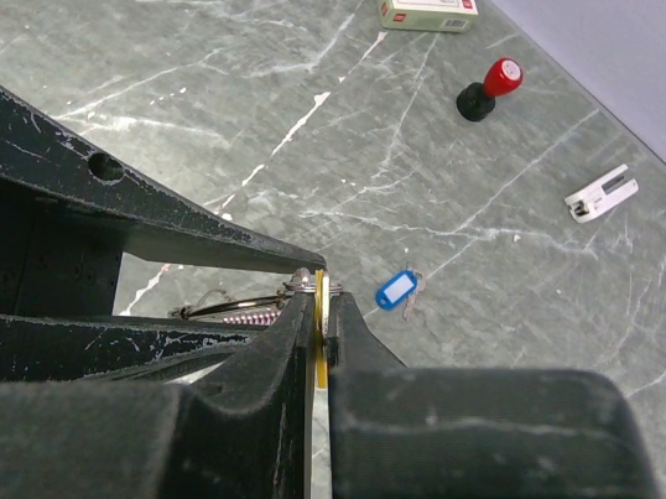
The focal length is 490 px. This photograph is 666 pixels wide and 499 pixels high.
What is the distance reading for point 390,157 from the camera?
50.8 cm

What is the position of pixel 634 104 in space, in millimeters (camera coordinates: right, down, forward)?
(404, -194, 632)

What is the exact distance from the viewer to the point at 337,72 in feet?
1.687

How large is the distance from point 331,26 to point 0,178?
0.475 meters

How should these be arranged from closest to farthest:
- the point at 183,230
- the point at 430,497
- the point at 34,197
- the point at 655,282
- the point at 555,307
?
the point at 430,497
the point at 34,197
the point at 183,230
the point at 555,307
the point at 655,282

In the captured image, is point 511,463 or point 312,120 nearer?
point 511,463

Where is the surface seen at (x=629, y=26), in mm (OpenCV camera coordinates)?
(358, -269, 568)

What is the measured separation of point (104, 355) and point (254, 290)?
299mm

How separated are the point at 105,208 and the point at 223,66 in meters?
0.379

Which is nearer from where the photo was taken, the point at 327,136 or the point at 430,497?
the point at 430,497

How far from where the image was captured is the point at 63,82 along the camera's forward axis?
0.420 meters

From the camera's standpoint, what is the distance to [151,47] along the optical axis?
0.454 m

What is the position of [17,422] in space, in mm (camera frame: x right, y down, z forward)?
(-22, 12, 35)

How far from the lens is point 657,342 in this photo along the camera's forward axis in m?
0.565

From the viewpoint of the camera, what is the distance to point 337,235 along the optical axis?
1.531 feet

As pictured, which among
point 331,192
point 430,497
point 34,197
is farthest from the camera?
point 331,192

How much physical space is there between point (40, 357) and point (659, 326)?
2.141 ft

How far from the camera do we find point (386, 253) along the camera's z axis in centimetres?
47.8

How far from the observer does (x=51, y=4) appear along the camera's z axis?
1.424 ft

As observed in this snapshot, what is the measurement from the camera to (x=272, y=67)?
0.491 meters

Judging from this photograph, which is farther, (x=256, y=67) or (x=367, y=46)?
(x=367, y=46)

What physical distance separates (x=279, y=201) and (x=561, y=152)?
0.368 metres

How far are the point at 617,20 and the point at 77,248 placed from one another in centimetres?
65.8
